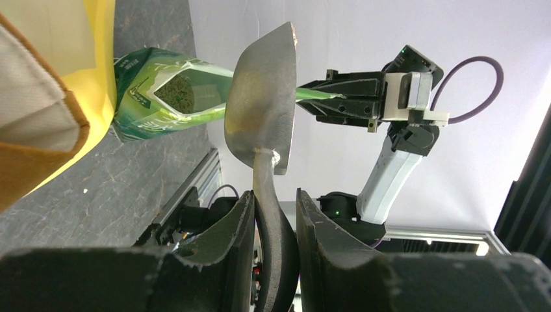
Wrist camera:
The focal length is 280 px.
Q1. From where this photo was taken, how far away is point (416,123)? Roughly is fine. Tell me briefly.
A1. The depth is 34 centimetres.

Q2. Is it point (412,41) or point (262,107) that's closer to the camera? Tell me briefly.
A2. point (262,107)

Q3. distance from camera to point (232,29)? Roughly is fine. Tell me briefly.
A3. Approximately 76 centimetres.

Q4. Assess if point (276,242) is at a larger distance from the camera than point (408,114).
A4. no

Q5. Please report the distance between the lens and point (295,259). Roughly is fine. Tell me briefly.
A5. 11 centimetres.

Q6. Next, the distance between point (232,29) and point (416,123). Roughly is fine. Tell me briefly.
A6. It's about 60 centimetres.

